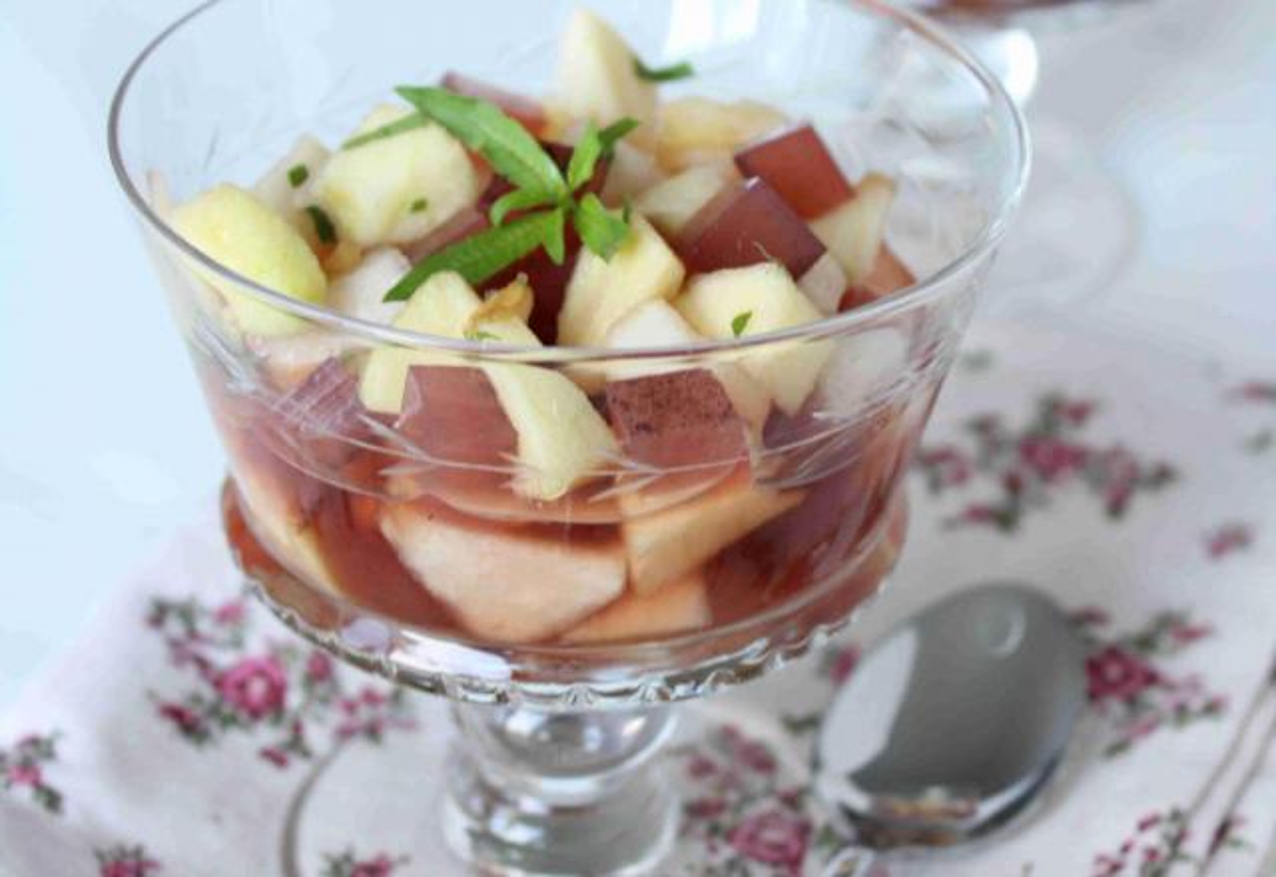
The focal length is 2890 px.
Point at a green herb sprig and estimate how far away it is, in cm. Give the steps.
Position in the image: (527, 196)
Opposite edges: (361, 134), (629, 232)
Span in the image = √((629 − 361)² + (232 − 134)²) = 285 px
Actual span ≈ 3.1 cm
Distance = focal length × actual span / span in the image = 2890 × 3.1 / 285 = 31.4 cm
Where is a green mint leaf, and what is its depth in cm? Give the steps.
Position in the image: (481, 254)
Opposite edges: (385, 293), (561, 222)
Span in the image = √((561 − 385)² + (293 − 222)²) = 190 px
Actual span ≈ 2.1 cm
Distance = focal length × actual span / span in the image = 2890 × 2.1 / 190 = 31.9 cm
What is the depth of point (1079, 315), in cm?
50.7
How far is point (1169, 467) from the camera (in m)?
0.430
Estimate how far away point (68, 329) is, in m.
0.486
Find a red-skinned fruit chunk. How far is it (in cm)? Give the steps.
Position in the image: (748, 232)
Opposite edges: (678, 236), (818, 238)
Span in the image = √((818 − 678)² + (238 − 236)²) = 140 px
Actual span ≈ 1.5 cm
Distance = focal length × actual span / span in the image = 2890 × 1.5 / 140 = 31.0 cm
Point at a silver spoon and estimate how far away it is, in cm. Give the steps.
Position in the image: (954, 720)
Opposite edges: (846, 824), (1063, 614)
Span in the image = √((1063 − 846)² + (824 − 614)²) = 302 px
Actual span ≈ 4.0 cm
Distance = focal length × actual span / span in the image = 2890 × 4.0 / 302 = 38.3 cm
